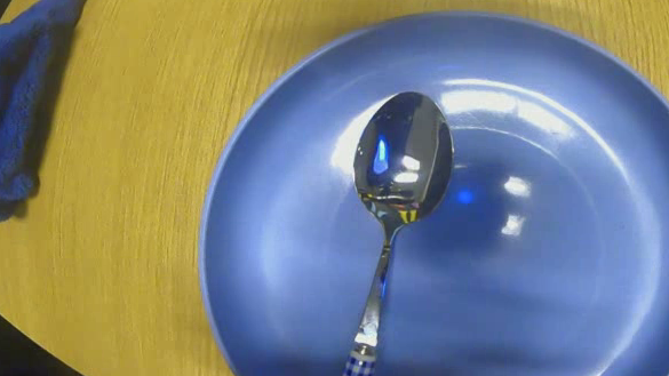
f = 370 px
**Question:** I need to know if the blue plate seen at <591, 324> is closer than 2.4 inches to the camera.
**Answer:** No.

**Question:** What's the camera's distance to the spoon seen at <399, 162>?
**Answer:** Approximately 4.9 inches.

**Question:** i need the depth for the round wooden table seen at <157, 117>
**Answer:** Approximately 7.3 inches.

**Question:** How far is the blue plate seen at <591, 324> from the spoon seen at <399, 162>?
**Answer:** Approximately 4.4 inches.

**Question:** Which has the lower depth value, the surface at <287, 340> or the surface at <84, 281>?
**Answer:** The surface at <287, 340>.

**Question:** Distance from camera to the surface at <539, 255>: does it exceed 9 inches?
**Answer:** No.

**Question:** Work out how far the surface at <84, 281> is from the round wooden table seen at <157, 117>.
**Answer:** Approximately 5.0 inches.

